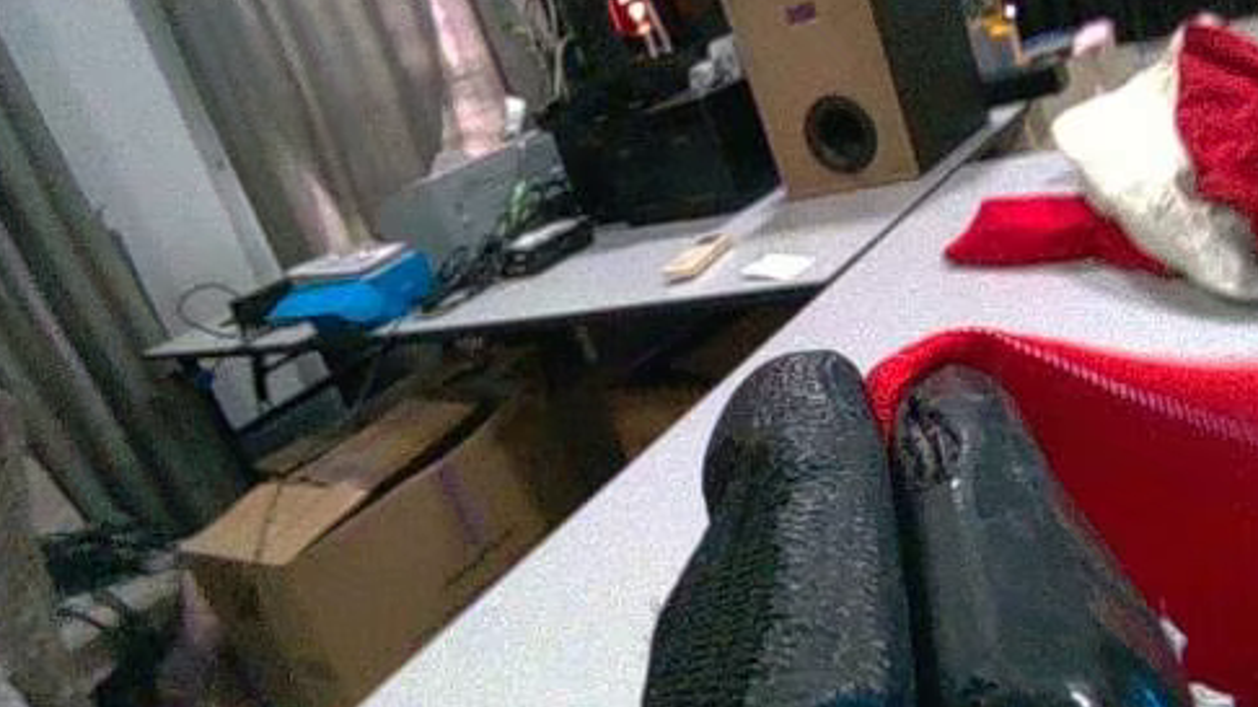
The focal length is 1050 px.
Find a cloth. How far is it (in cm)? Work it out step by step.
Location: (1018, 226)
Edges: (1057, 261), (1060, 198)
Apparent span = sqrt((1060 - 1057)^2 + (261 - 198)^2) = 63 px
Actual span ≈ 5.8 cm
Depth = focal length * actual span / apparent span = 1050 * 5.8 / 63 = 96.7 cm
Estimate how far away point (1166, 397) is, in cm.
9.9
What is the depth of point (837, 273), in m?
1.130
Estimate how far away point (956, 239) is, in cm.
103.6
